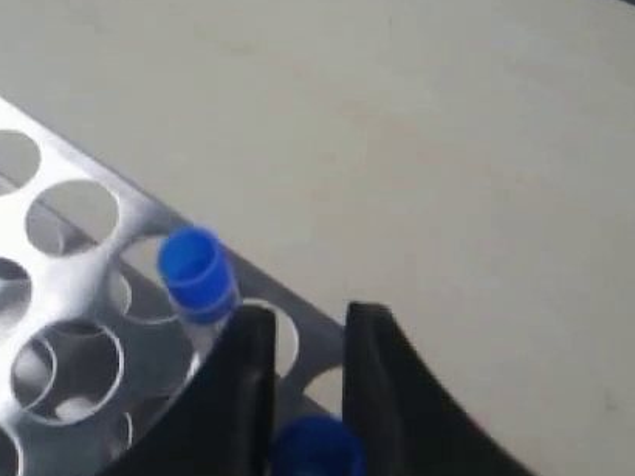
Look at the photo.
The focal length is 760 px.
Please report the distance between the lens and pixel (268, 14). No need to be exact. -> 37 cm.
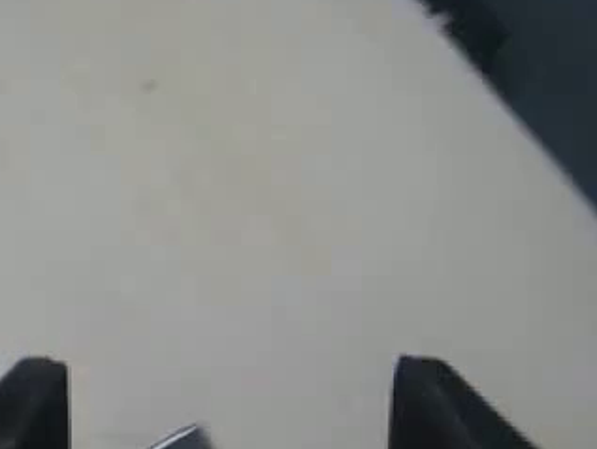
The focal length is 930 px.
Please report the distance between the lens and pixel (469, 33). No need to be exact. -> 90 cm.
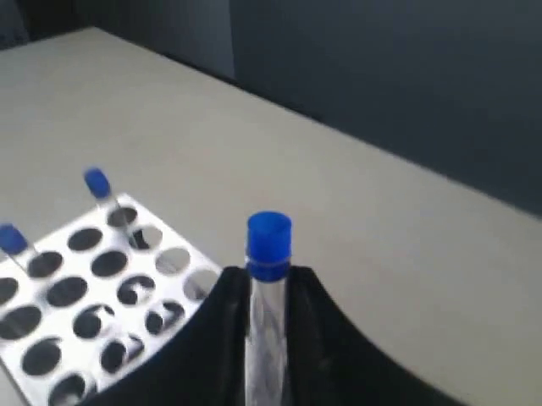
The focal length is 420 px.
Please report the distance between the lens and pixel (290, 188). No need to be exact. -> 44 cm.
